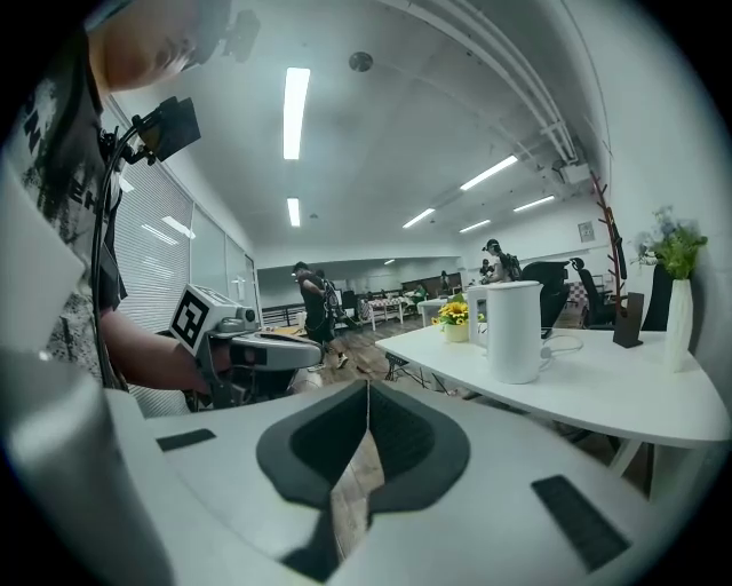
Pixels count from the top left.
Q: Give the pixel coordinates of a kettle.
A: x=514, y=331
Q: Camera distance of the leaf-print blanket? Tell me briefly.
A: No leaf-print blanket in view, so I can't say.
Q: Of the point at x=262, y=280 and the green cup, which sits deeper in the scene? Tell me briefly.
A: I can't find the green cup in this picture.
